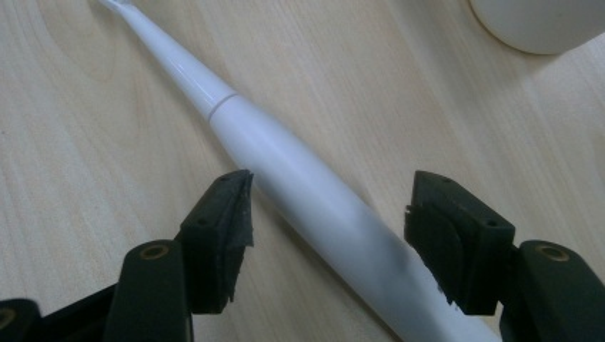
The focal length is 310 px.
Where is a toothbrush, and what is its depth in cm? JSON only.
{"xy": [374, 261], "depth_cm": 10.5}
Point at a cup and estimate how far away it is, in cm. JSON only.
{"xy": [545, 26], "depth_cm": 12.5}
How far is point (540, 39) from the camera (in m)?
0.132
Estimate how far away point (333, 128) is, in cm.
13.4
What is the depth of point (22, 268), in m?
0.114
